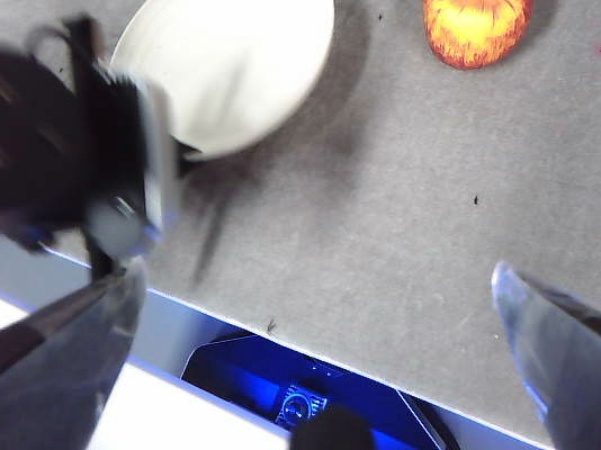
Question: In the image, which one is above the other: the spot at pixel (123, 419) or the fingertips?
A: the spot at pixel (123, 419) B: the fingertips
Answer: B

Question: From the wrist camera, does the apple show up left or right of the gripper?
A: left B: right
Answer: B

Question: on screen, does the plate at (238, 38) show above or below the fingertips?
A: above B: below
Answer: A

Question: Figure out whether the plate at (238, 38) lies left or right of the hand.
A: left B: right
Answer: A

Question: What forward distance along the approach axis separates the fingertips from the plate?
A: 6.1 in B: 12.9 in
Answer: B

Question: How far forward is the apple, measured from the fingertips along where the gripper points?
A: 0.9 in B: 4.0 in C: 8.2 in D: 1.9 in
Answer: C

